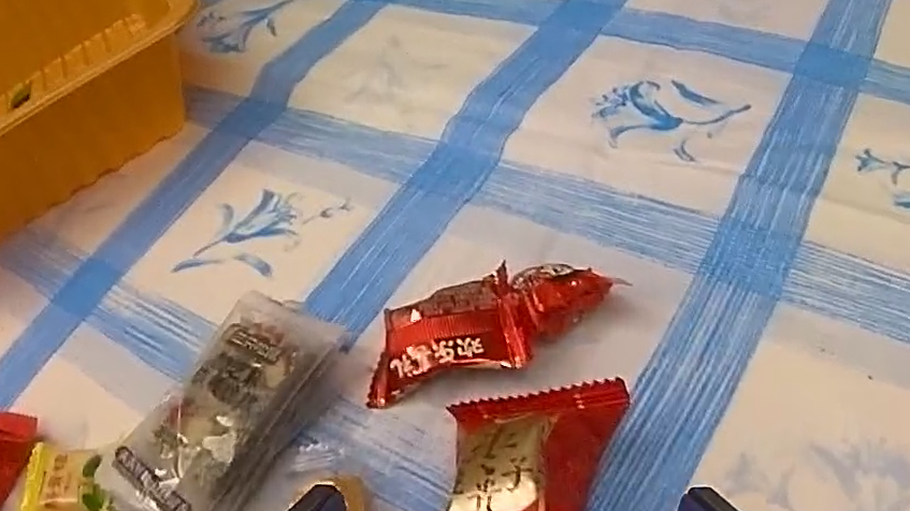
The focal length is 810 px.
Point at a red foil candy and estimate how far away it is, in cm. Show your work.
Location: (471, 336)
Edge pixels: (377, 368), (525, 311)
Size in pixels = √((525 - 377)² + (368 - 311)²) = 159 px
Actual size ≈ 4.9 cm
Distance from the camera = focal length · actual size / size in pixels = 810 · 4.9 / 159 = 25.0 cm
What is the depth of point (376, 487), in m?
0.226
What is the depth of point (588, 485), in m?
0.213
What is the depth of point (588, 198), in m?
0.283
